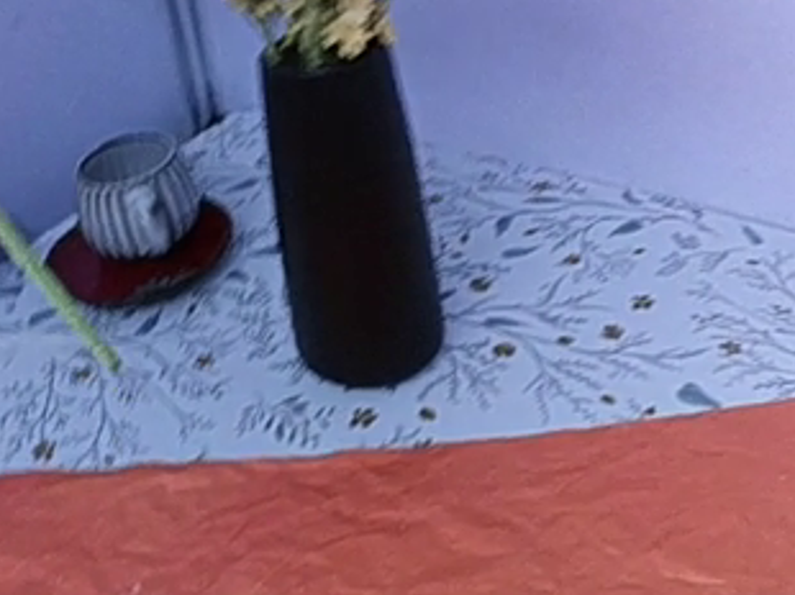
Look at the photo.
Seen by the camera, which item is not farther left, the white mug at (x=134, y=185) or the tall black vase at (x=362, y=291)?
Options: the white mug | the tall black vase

the tall black vase

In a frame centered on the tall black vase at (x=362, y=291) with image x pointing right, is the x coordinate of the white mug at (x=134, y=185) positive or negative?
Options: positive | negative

negative

